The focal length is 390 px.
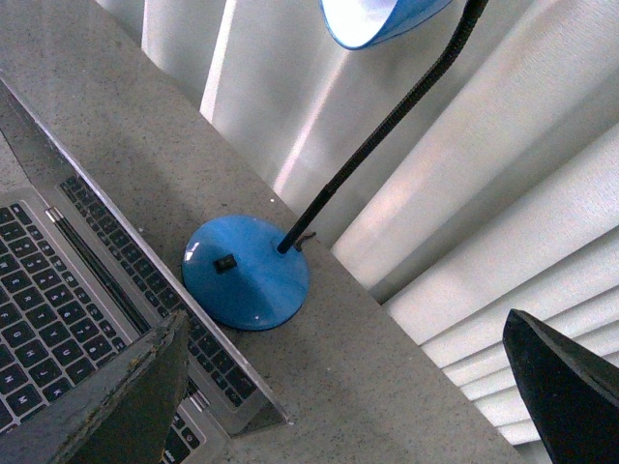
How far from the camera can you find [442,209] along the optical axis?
1.223 ft

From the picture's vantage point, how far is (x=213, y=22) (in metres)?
0.504

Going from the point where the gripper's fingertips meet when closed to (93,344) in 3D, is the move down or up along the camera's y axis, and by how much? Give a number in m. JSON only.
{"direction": "down", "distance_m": 0.066}

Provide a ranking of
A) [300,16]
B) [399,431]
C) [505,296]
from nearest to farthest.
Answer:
[505,296]
[399,431]
[300,16]

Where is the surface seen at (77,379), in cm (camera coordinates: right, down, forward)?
(-17.9, 11.0, 29.4)

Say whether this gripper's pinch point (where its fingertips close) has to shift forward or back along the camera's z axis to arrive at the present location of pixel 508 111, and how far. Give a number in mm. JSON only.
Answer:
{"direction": "forward", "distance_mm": 193}

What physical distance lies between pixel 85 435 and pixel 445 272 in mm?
386

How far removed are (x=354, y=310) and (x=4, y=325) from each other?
0.332 meters

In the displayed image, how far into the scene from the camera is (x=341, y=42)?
210 millimetres

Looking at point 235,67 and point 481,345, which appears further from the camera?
point 235,67

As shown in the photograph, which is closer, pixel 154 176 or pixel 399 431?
pixel 399 431

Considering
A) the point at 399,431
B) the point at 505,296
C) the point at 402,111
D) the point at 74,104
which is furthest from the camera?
the point at 74,104

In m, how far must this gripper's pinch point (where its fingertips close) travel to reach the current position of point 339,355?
0.331

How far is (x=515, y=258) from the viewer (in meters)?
0.333

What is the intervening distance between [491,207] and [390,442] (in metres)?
0.249

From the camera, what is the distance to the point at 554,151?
0.307 meters

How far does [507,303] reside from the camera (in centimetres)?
36.1

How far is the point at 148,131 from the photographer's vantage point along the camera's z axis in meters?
0.488

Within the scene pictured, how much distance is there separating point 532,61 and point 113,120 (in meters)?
0.451

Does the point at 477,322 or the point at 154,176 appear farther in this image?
the point at 154,176

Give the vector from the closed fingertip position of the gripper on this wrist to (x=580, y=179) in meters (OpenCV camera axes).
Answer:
(0.191, -0.065, 0.179)

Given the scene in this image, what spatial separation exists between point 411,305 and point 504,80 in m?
0.261

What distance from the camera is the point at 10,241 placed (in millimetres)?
334

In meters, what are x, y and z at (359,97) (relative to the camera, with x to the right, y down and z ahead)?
(0.049, -0.139, 0.382)

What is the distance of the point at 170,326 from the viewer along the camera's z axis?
86mm

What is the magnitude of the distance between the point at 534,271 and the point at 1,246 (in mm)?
457

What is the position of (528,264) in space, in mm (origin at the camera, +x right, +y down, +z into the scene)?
(185, 24, 325)
